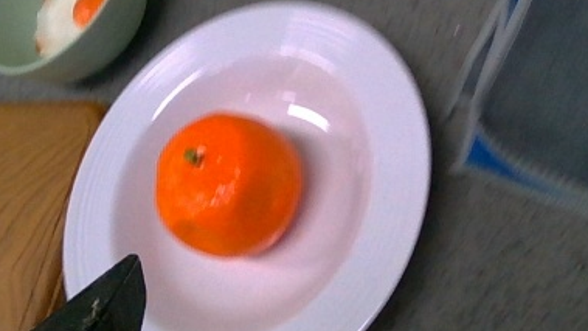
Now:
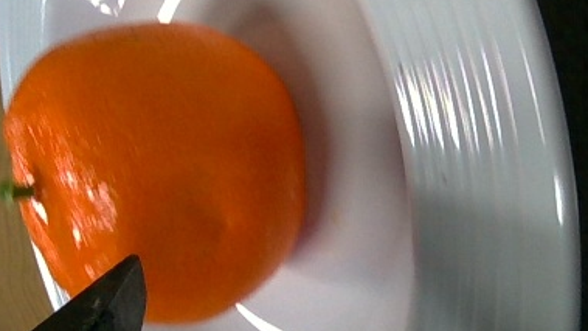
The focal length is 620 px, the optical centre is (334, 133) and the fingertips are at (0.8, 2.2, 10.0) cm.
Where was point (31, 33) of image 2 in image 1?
[152, 103]
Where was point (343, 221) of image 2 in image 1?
[305, 235]
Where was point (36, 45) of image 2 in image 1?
[152, 111]
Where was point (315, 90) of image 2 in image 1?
[310, 179]
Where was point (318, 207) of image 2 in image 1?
[291, 229]
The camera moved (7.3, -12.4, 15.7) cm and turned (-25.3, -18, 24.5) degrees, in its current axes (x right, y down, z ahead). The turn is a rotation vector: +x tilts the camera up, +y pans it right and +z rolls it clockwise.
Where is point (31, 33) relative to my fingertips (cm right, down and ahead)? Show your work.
In image 1: (152, 103)
Lens distortion: small
Without the rotation = (152, 103) rotated by (25.3, 18, -24.5) degrees = (284, -137)
Disparity in x = 284 - 31 = 253 px
Pixels from centre = 284 - 334 = -50 px
Depth = (focal length * move right - pixels from centre * move ahead) / disparity = (620 * 7.3 - (-50) * 15.7) / 253 = (4526 - (-785)) / 253 = 5311 / 253 = 21.0 cm
Right of the camera = (x - centre x) * depth / focal length = (31 - 334) * 21.0 / 620 = -10.3 cm
Down from the camera = (y - centre y) * depth / focal length = (33 - 133) * 21.0 / 620 = -3.4 cm
From the fingertips = (right, down, depth) - fingertips = (-10.3, -3.4, 21.0) - (0.8, 2.2, 10.0) = (-11.1, -5.6, 11.0) cm
Would closing now pinch that exact spot? no
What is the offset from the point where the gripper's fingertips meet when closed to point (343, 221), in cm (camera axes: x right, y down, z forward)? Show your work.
In image 1: (305, 235)
Lens distortion: small
Without the rotation = (305, 235) rotated by (25.3, 18, -24.5) degrees = (490, -81)
Disparity in y = -81 - 221 = -302 px
Pixels from centre = -81 - 133 = -214 px
Depth = (focal length * move down - pixels from centre * move ahead) / disparity = (620 * (-12.4) - (-214) * 15.7) / (-302) = (-7688 - (-3359.8)) / (-302) = -4328.2 / (-302) = 14.3 cm
Right of the camera = (x - centre x) * depth / focal length = (343 - 334) * 14.3 / 620 = 0.2 cm
Down from the camera = (y - centre y) * depth / focal length = (221 - 133) * 14.3 / 620 = 2.0 cm
From the fingertips = (right, down, depth) - fingertips = (0.2, 2.0, 14.3) - (0.8, 2.2, 10.0) = (-0.6, -0.2, 4.3) cm
Would closing now pinch that exact spot? no
